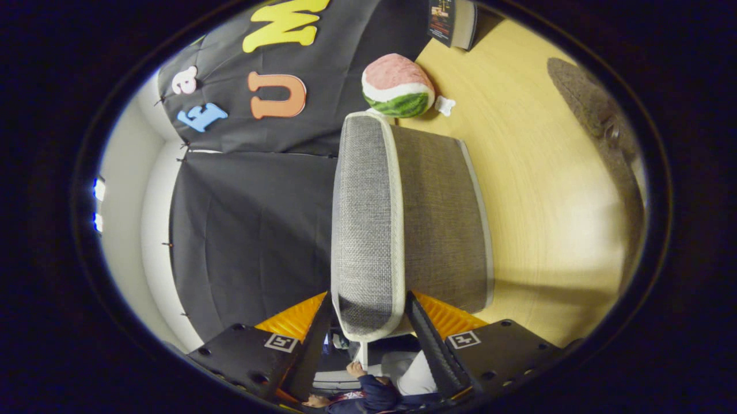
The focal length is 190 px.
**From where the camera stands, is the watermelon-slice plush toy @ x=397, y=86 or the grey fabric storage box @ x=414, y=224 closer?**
grey fabric storage box

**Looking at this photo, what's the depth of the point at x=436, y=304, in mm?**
107

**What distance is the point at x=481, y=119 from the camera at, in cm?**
22.8

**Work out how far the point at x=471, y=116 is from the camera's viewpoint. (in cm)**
24.9

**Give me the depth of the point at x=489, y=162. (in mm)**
225

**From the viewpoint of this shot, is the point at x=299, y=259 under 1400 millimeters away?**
Yes.

